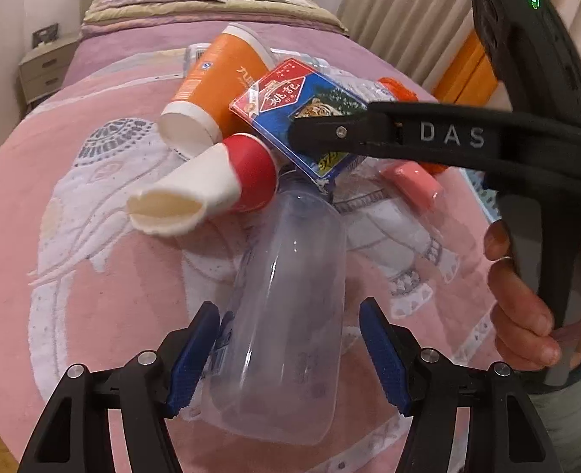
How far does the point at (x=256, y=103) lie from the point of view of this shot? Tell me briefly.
Maybe 5.9 in.
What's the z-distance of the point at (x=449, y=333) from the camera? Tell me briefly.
About 6.8 in.
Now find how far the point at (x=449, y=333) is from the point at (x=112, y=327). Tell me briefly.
Just about 9.2 in.
